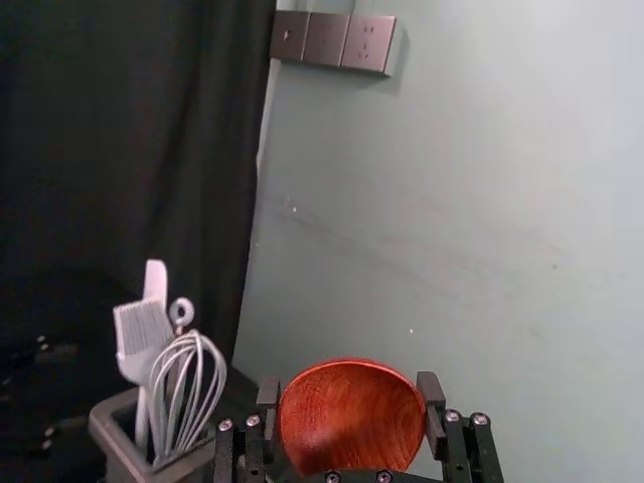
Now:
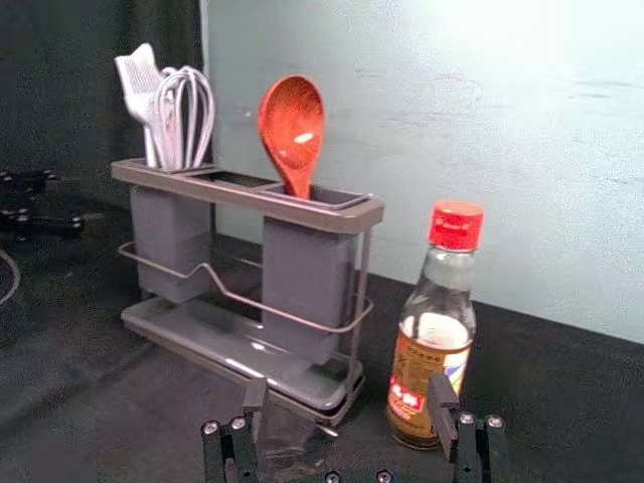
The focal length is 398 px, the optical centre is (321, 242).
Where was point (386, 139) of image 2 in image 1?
[440, 278]
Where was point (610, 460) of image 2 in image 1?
out of view
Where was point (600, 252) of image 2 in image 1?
out of view
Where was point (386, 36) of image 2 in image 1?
[460, 171]
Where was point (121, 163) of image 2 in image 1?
[101, 416]
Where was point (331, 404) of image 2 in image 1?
out of view
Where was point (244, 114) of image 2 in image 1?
[290, 208]
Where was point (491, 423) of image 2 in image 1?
on the gripper
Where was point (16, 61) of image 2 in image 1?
[66, 145]
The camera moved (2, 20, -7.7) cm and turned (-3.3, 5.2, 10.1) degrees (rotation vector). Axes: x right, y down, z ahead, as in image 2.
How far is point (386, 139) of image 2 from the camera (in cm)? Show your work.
Match in image 1: (440, 278)
Lens distortion: small
Corrected for the turn = (440, 278) rotated by (3.3, -5.2, -10.1) degrees = (404, 237)
Shift in y = 237 − 139 = 98 px
Pixels from centre = 237 − 242 = -5 px
Depth = (focal length × move down − pixels from centre × move ahead) / shift = (398 × 20 − (-5) × (-7.7)) / 98 = (7960 − 38.5) / 98 = 7921.5 / 98 = 80.8 cm
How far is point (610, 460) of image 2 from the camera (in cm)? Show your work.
Match in image 1: out of view, so can't triangulate
Depth by eye ≈ 28.2 cm
